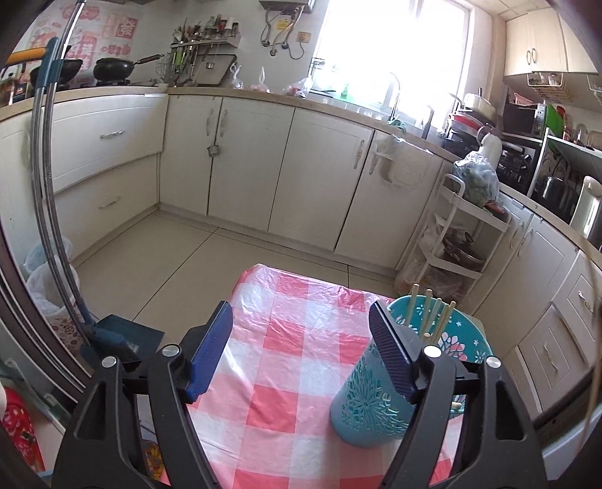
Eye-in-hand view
Operator: Give me the depth of point (320, 186). [cm]
Robot: Roughly 107.8 centimeters.
Operator: What is the distance between the camera and point (417, 252) (cm)?
Robot: Roughly 101.8 centimeters.
Operator: Pick the nearer of the teal holder at (371, 406) and point (484, 258).
Robot: The teal holder at (371, 406).
Operator: How far does point (187, 156) lie from the point of view of this shot (cm)?
Robot: Roughly 108.5 centimeters.
Operator: How far back from the lens is point (429, 73) (cm)?
Robot: Roughly 112.4 centimeters.
Operator: the depth at point (134, 115) (cm)?
Robot: Roughly 73.9 centimeters.
Operator: Let me know the depth of point (331, 359). [cm]
Robot: Roughly 29.7 centimeters.
